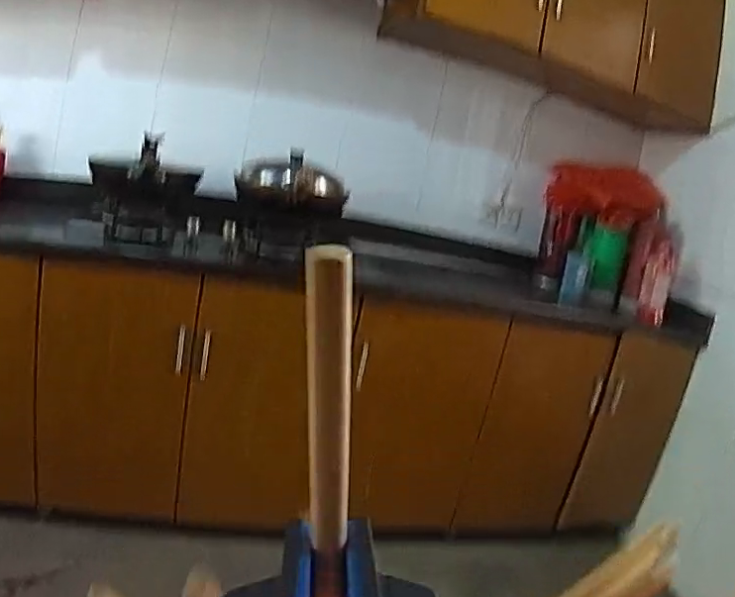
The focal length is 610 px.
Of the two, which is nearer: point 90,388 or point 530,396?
point 90,388

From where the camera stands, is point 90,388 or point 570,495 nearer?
point 90,388

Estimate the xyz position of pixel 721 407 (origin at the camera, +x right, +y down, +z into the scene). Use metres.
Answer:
(1.122, 0.301, 1.664)

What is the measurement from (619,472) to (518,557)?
17.45 inches

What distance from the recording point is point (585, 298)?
6.210 feet

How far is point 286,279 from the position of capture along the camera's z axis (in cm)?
138.4

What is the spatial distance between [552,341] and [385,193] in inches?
28.95

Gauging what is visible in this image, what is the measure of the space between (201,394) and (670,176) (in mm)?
1792

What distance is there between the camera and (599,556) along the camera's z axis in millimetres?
1798

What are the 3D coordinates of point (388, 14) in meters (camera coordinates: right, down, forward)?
(0.077, -0.898, 1.768)

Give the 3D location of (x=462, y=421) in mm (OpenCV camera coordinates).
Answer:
(257, 326, 1606)

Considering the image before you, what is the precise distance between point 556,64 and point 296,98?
803mm

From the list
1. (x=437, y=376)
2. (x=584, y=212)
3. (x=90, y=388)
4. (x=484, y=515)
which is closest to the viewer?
(x=90, y=388)

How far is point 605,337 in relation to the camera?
1662 millimetres

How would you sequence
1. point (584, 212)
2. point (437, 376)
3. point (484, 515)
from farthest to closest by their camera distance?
point (584, 212)
point (484, 515)
point (437, 376)

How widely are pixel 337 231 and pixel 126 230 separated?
73.1cm

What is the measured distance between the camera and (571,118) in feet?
6.913

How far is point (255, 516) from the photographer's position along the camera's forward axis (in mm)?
1522

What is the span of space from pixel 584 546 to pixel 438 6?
5.700ft

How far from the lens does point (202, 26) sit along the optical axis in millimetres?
1708

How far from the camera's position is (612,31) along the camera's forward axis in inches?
65.74

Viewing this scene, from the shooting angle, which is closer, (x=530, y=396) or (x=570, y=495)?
(x=530, y=396)

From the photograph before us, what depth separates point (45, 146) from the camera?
1653mm
